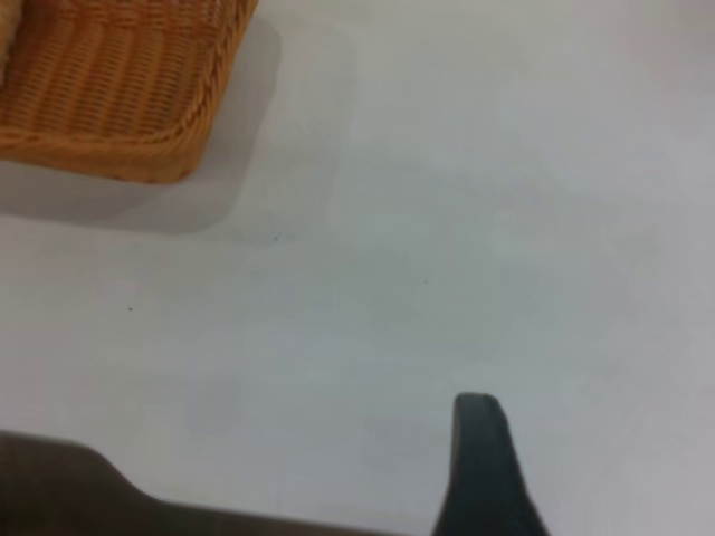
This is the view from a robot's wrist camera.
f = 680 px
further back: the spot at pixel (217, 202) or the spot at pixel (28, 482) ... the spot at pixel (217, 202)
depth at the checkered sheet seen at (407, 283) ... not in the image
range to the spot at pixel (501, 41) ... 548 mm
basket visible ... yes
